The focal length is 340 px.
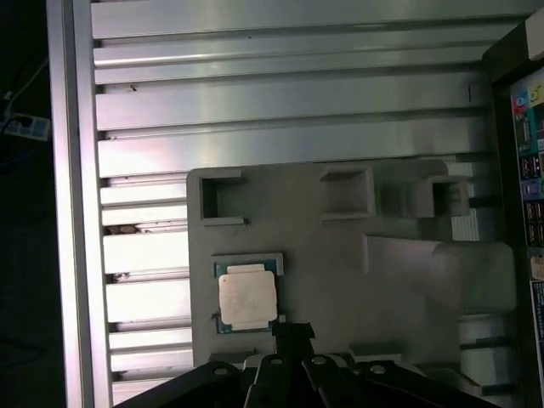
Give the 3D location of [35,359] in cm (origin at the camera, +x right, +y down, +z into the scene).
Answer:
(-75.4, 48.4, 105.9)

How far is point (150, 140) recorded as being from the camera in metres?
0.28

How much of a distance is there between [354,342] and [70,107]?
0.31 meters

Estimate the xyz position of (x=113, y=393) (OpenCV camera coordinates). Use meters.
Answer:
(-0.129, 0.151, 0.271)

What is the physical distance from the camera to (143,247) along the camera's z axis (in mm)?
276

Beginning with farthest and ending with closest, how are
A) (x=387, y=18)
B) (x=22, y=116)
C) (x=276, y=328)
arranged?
(x=22, y=116) → (x=387, y=18) → (x=276, y=328)

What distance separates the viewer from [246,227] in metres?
0.27

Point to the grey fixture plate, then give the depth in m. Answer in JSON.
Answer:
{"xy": [340, 256], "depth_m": 0.274}

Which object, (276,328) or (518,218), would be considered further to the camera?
(518,218)

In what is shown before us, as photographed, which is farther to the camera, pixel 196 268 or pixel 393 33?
pixel 393 33

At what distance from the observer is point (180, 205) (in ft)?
0.91

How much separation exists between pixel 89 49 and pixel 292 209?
0.22m

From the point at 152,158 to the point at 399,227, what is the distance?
0.698 ft

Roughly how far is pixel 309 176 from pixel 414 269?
124 mm

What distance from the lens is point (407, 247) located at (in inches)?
7.43

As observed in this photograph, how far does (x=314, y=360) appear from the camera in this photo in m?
0.12

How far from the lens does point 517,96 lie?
0.27 m

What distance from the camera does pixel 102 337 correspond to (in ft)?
0.89
